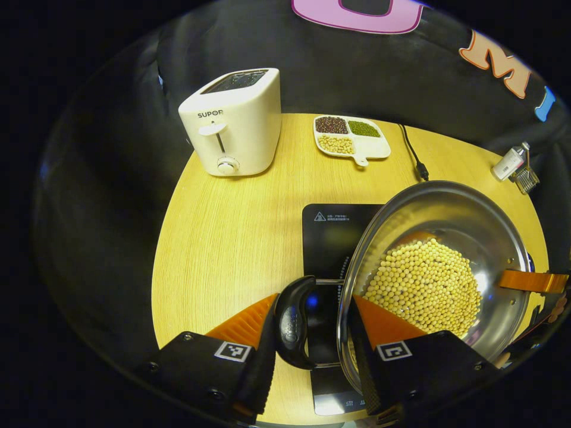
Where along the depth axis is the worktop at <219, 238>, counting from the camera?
26.7 cm
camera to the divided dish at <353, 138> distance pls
34.7 cm
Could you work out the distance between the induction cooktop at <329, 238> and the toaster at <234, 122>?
20.6 cm
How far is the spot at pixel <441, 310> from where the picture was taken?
13.3 cm
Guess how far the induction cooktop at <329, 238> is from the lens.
20.5 cm
